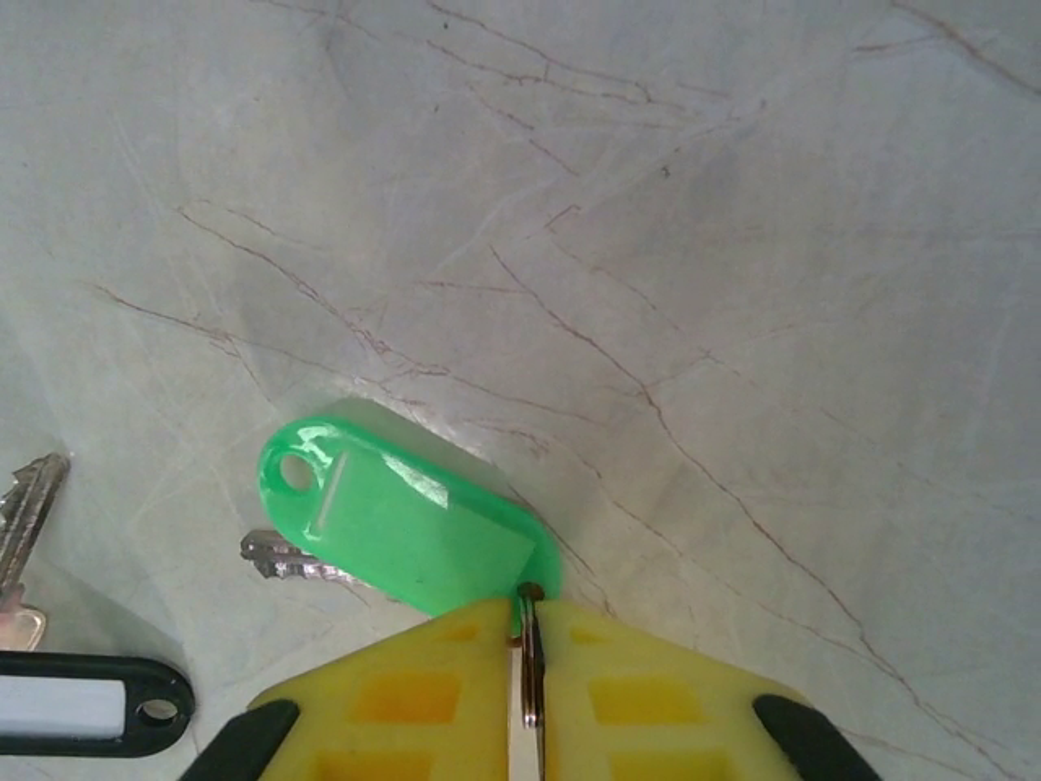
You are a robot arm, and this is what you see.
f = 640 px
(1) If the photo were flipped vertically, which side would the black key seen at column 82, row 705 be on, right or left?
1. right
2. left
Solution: 2. left
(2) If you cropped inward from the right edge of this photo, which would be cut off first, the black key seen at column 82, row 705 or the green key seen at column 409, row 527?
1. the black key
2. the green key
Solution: 2. the green key
